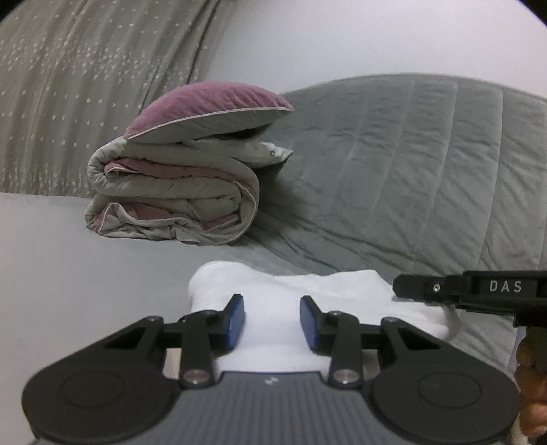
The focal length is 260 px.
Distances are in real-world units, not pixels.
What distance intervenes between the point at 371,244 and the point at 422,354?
1.700 feet

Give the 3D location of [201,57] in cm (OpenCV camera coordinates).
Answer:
(-62.2, -159.5, 176.3)

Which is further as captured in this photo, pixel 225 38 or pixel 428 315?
pixel 225 38

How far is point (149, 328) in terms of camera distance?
8.7 cm

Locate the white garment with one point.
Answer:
[274, 308]

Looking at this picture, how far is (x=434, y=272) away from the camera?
1.423ft

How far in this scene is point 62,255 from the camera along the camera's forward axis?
0.35 m

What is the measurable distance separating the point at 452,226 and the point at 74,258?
0.73m

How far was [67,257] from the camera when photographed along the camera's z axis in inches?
13.90

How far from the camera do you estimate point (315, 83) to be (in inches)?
36.64

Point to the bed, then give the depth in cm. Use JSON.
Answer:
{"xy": [393, 191], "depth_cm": 54.5}

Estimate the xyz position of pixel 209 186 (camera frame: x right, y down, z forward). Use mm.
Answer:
(-169, -142, 655)

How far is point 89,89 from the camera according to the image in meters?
1.30

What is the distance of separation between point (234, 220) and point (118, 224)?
317mm

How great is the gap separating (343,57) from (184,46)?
1610 mm

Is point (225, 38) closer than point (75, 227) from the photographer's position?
No

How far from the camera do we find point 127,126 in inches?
63.41

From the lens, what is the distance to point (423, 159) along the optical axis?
50.7cm

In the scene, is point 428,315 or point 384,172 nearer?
point 428,315
